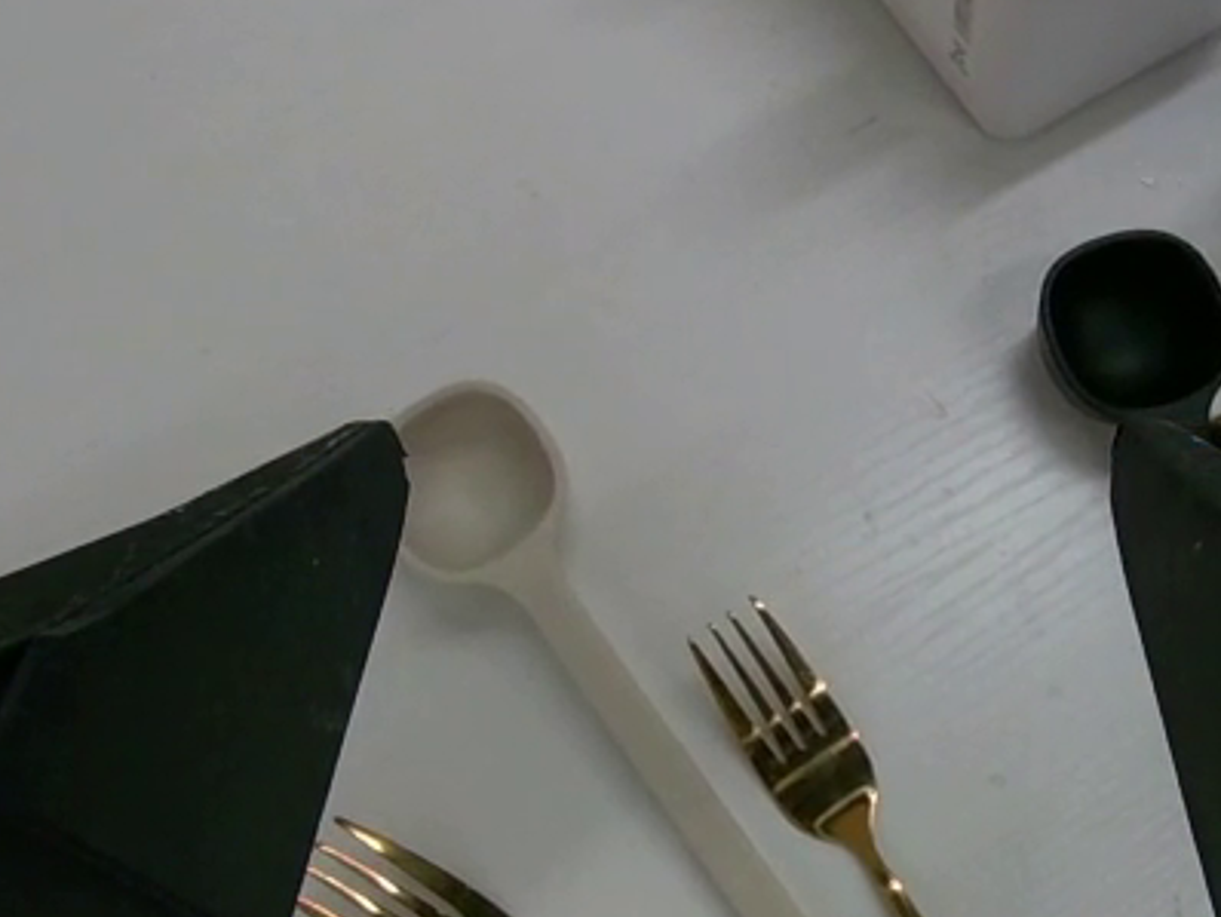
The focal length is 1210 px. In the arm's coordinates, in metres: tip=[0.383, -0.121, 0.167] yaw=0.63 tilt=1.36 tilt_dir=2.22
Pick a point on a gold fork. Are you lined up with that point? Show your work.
Gold fork: at (802, 746)
Where the gripper would land if it went straight down: (832, 676)
Gap right in the image ≈ -0.007 m
Gap up in the image ≈ -0.017 m
Image right, in the arm's axes = (cos(yaw), sin(yaw)) = (cos(0.63), sin(0.63)) = (0.808, 0.589)
Image up, in the arm's axes = (-sin(yaw), cos(yaw)) = (-0.589, 0.808)
Move = gap right · image right + gap up · image up = -0.007 · (0.808, 0.589) + (-0.017) · (-0.589, 0.808) = (0.004, -0.018) m
Target = tip + move = (0.383, -0.121) + (0.004, -0.018) = (0.387, -0.139) m
Length of the move = √(0.004² + (-0.018)²) = 0.018 m
Lined up (within 0.02 m)? 0.018 < 0.02, so yes
